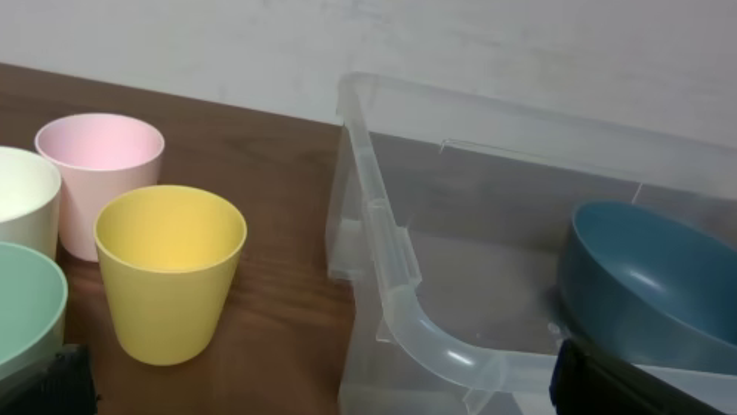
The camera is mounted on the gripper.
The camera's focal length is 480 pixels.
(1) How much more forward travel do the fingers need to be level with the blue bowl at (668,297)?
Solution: about 25.3 cm
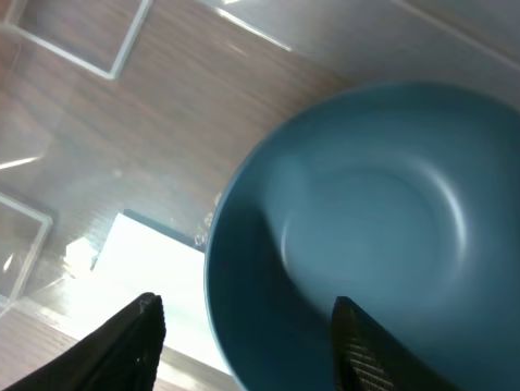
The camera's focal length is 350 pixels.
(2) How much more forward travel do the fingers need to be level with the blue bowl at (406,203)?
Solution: about 10.7 cm
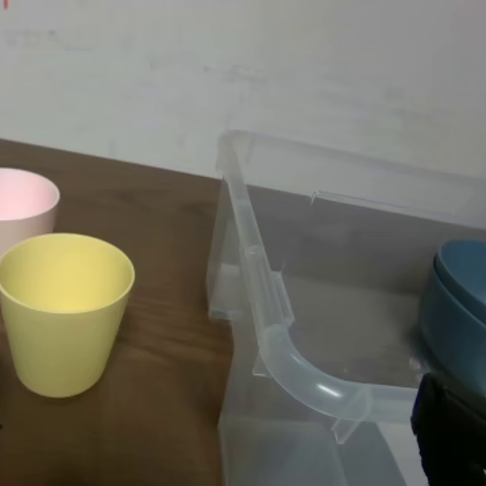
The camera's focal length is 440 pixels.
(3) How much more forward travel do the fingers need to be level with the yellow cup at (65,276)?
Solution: about 18.3 cm
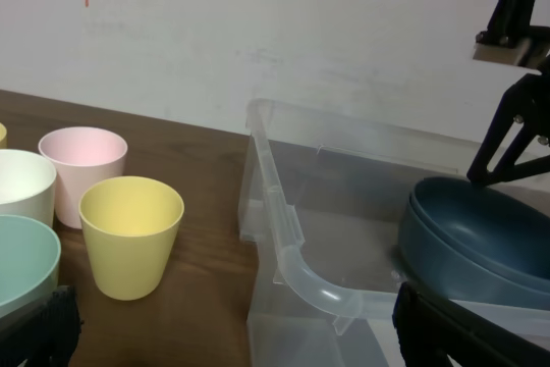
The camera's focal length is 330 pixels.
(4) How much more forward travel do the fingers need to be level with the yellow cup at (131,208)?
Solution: about 18.3 cm
